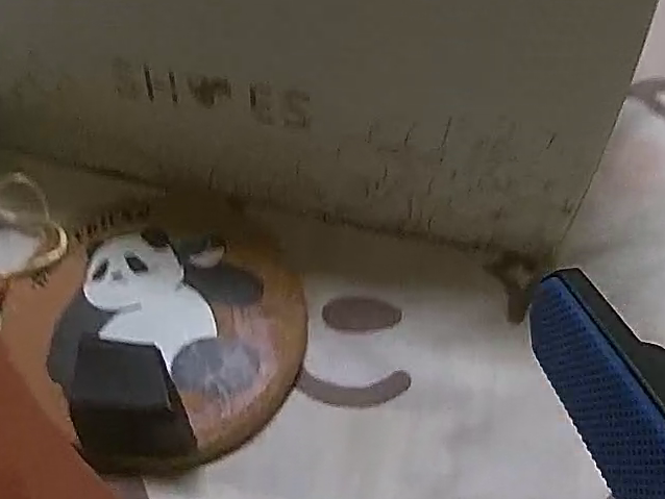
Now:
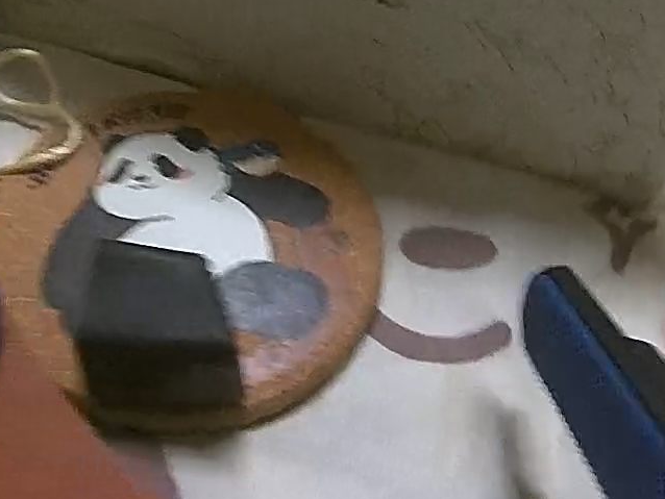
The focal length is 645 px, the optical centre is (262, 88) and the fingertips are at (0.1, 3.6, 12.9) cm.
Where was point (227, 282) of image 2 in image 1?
[183, 356]
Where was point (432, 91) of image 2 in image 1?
[343, 185]
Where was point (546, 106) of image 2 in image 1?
[442, 192]
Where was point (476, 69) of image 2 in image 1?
[377, 168]
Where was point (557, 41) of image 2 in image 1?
[441, 145]
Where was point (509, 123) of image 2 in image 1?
[412, 206]
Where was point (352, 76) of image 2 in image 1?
[279, 177]
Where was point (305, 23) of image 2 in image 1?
[234, 140]
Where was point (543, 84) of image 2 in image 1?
[436, 177]
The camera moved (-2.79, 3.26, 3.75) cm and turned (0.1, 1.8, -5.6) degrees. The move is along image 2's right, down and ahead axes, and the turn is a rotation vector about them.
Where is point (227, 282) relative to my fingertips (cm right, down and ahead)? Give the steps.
Match in image 1: (183, 356)
Lens distortion: too large to triangulate
Depth: about 13.5 cm
Right of the camera: about -0.8 cm
Down from the camera: about 4.2 cm
Offset = (right, down, depth) - fingertips = (-0.8, 4.2, 13.5) - (0.1, 3.6, 12.9) = (-0.9, 0.6, 0.6) cm
Between the fingers? yes
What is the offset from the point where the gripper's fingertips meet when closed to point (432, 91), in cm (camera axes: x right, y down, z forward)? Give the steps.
Match in image 1: (343, 185)
Lens distortion: small
Corrected for the turn = (343, 185) rotated by (-0.1, -1.8, 5.6) degrees = (313, 192)
Shift in x = 313 - 432 = -119 px
Pixels from centre = 313 - 262 = 51 px
Depth = (focal length * move right - pixels from centre * move ahead) / shift = (645 * (-2.79) - 51 * 3.75) / (-119) = (-1799.55 - 191.25) / (-119) = -1990.8 / (-119) = 16.7 cm
Right of the camera = (x - centre x) * depth / focal length = (432 - 262) * 16.7 / 645 = 4.4 cm
Down from the camera = (y - centre y) * depth / focal length = (91 - 88) * 16.7 / 645 = 0.1 cm
Offset = (right, down, depth) - fingertips = (4.4, 0.1, 16.7) - (0.1, 3.6, 12.9) = (4.3, -3.5, 3.8) cm
Between the fingers? no
